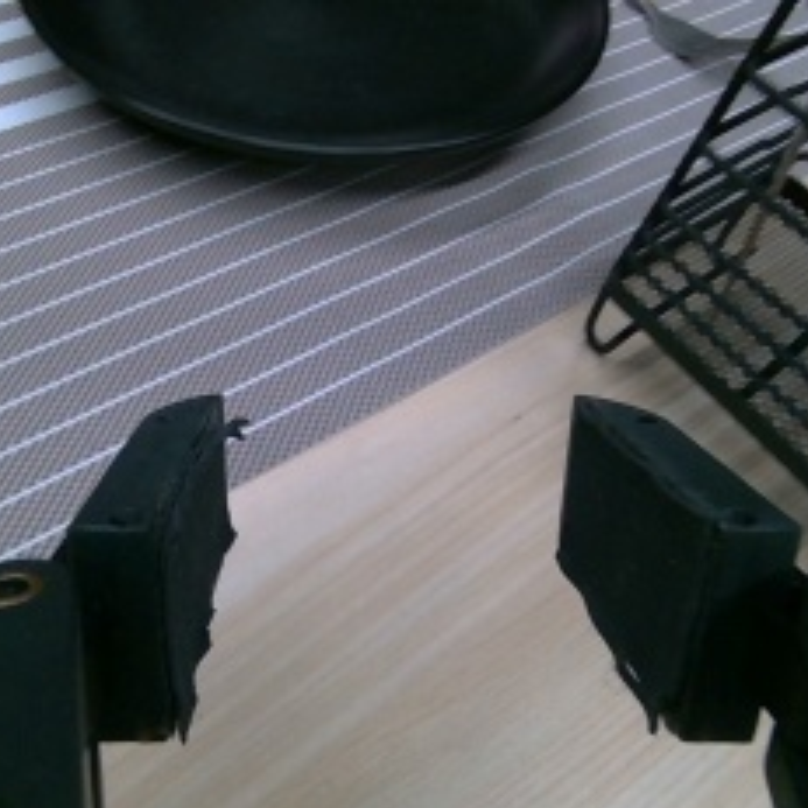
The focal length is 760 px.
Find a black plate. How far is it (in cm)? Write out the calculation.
Pixel: (306, 78)
Opposite edges: (85, 80), (585, 80)
Size in pixels = 585 − 85 = 500 px
Physical size ≈ 15.9 cm
Distance = focal length × physical size / size in pixels = 760 × 15.9 / 500 = 24.2 cm
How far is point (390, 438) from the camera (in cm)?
20.2
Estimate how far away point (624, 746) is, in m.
0.167
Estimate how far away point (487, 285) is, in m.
0.234
